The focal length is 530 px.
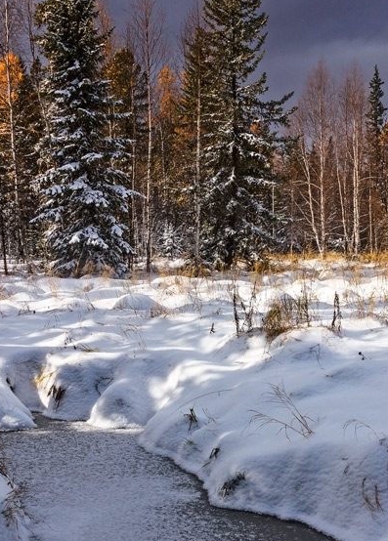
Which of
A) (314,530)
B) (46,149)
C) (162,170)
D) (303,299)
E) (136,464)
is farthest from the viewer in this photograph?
(162,170)

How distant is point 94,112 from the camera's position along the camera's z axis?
1553 cm

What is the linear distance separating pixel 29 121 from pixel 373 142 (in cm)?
1969

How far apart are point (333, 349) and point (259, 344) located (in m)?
0.97

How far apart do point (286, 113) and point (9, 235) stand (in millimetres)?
24152

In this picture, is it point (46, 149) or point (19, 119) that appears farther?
point (19, 119)

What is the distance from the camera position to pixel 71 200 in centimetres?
1517

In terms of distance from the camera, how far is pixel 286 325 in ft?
20.2

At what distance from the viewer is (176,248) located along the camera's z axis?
3507cm

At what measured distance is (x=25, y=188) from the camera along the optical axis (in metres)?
23.1

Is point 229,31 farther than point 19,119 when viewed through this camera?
No

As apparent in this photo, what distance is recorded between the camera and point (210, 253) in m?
17.4

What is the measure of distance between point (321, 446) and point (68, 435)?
2710 mm

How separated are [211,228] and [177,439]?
12.9 metres

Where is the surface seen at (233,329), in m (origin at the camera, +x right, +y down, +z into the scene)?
(0.51, 0.77, 6.76)

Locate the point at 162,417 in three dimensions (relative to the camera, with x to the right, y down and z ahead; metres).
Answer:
(-0.31, 1.48, 5.28)

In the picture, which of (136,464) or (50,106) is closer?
(136,464)

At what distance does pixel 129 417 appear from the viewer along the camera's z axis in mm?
5619

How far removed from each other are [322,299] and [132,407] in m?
4.04

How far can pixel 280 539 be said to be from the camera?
3.28 metres

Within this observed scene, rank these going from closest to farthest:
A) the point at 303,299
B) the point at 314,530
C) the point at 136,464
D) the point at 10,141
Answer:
1. the point at 314,530
2. the point at 136,464
3. the point at 303,299
4. the point at 10,141

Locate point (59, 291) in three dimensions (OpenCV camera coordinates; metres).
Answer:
(-2.64, 0.43, 10.61)

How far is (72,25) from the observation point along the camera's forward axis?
50.9ft
